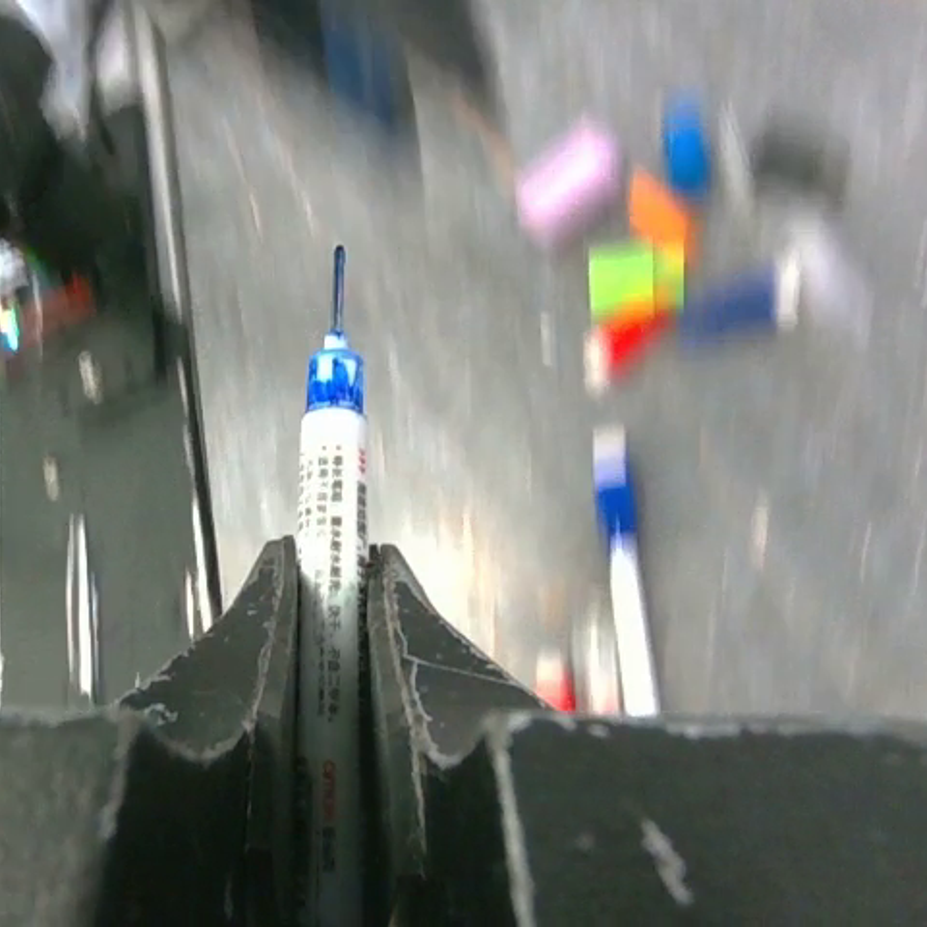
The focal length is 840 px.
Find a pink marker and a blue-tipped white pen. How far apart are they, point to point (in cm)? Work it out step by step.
Pink marker: at (570, 184), depth ≈ 33.7 cm
Blue-tipped white pen: at (615, 493), depth ≈ 29.2 cm
Offset in the image plane ≈ 12.4 cm
Depth offset = 33.7 - 29.2 = 4.5 cm
Total distance = √(offset in the image plane² + depth offset²) = √(12.4² + 4.5²) = 13.2 cm
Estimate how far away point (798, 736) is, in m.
0.034
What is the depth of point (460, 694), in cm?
8.1
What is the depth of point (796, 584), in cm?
26.8
